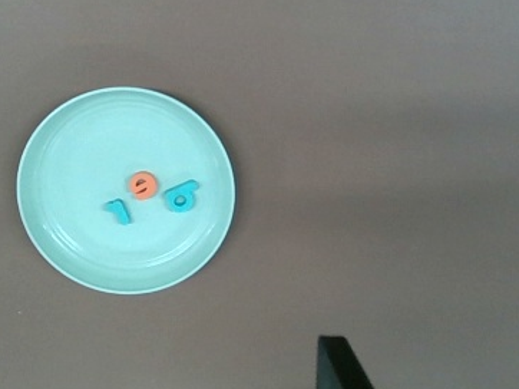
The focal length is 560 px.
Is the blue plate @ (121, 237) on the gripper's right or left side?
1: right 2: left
2
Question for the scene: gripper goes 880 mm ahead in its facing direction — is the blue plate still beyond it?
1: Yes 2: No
2
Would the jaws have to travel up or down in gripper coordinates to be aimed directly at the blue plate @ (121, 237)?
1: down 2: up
1
